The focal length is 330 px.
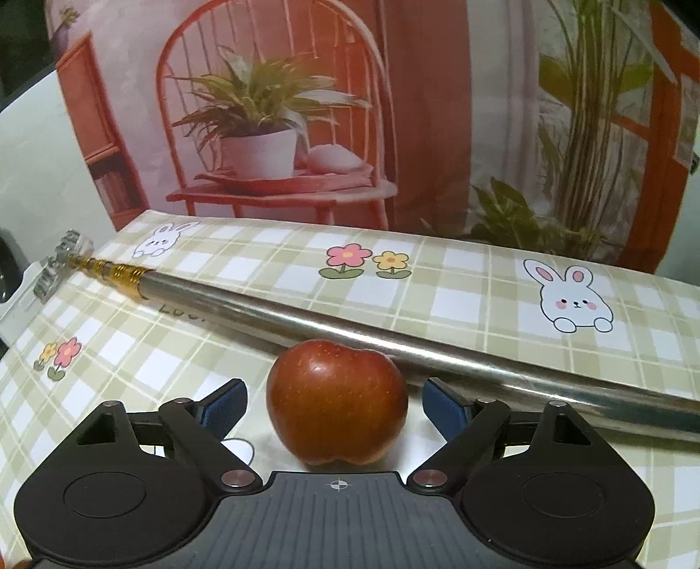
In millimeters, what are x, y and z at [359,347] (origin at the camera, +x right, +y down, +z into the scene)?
(13, 25, 192)

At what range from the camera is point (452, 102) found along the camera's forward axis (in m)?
0.360

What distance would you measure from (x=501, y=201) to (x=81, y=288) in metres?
0.619

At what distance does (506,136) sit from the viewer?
1.204 feet

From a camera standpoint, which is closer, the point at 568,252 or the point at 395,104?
the point at 395,104

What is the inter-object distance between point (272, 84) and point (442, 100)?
0.822ft

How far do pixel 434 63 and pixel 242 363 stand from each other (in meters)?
0.421

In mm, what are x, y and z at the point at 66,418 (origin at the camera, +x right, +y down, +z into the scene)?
(-236, 98, 199)

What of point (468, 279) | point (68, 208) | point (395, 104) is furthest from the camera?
point (68, 208)

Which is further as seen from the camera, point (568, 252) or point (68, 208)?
point (68, 208)

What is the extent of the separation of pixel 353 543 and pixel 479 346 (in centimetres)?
18.8

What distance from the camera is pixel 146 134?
508 millimetres

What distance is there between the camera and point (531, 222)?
1.442 ft

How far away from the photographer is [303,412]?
0.118 meters

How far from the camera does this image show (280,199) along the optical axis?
0.557 m

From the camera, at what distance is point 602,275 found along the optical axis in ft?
0.778

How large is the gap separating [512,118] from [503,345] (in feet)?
1.119

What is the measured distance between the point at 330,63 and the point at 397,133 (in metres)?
0.143

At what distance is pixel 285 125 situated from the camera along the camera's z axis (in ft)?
1.485

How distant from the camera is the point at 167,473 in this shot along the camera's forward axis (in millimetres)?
53

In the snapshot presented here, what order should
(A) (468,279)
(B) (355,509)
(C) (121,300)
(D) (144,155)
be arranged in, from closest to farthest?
(B) (355,509) < (A) (468,279) < (C) (121,300) < (D) (144,155)

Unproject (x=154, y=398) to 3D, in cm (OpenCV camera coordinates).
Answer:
(-13.7, 6.9, 21.0)
